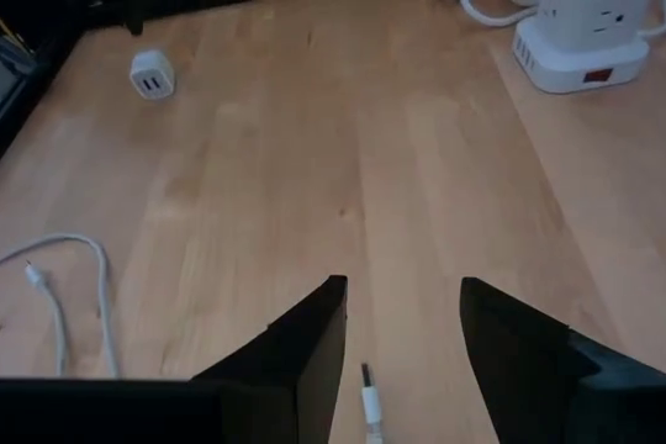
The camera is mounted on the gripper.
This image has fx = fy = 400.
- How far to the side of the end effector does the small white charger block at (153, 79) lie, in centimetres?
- left 21.3 centimetres
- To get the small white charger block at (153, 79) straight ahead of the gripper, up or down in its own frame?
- up
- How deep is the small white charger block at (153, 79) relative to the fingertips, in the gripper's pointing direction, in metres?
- roughly 0.309 metres
